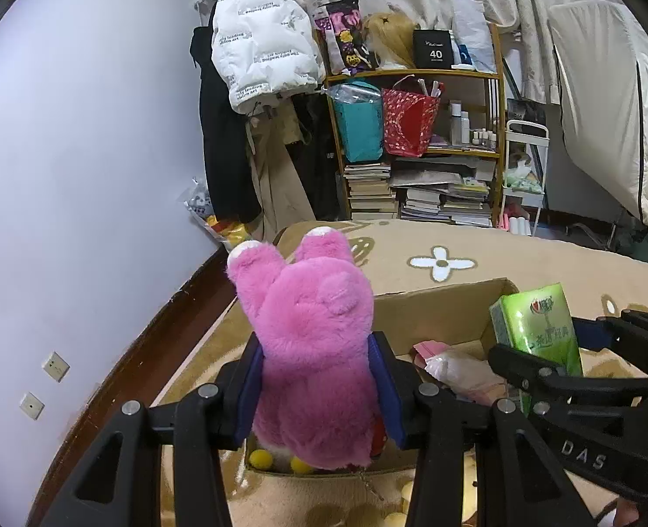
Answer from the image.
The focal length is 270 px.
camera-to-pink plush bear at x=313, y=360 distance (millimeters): 95
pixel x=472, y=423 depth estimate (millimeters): 61
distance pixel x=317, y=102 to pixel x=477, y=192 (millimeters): 786
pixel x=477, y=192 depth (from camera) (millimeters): 983
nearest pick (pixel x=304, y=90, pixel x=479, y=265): pixel x=479, y=265
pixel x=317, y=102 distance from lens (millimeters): 1023
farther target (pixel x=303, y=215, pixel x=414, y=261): pixel x=303, y=215
